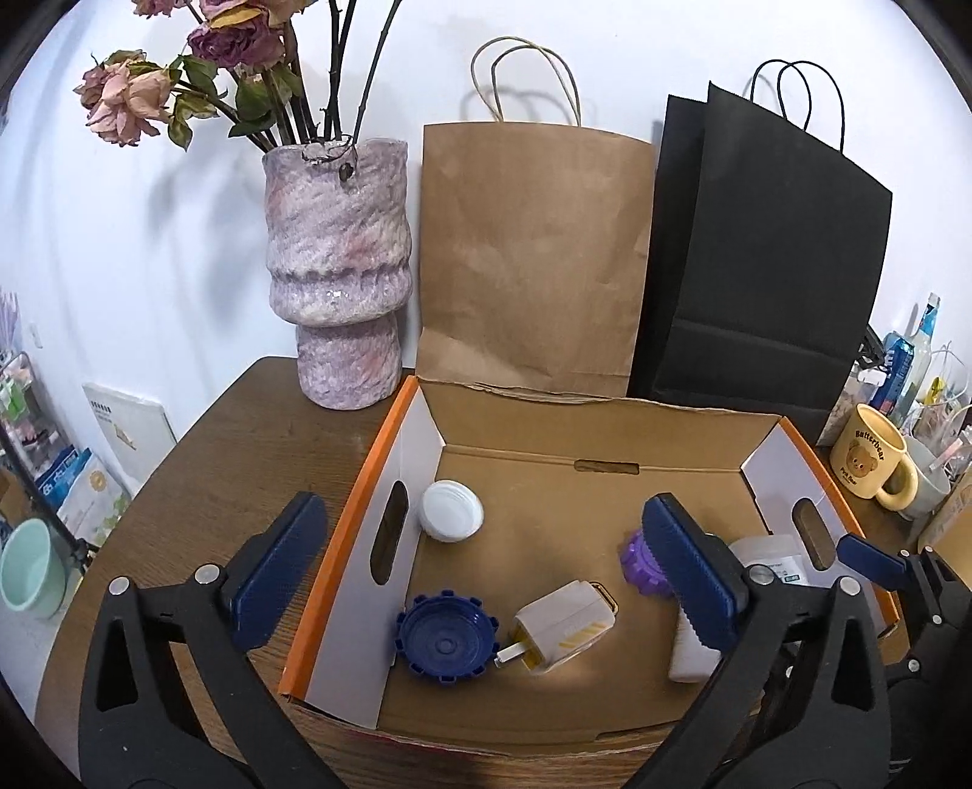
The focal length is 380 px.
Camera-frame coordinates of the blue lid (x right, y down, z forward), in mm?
(-19, 135, 166)
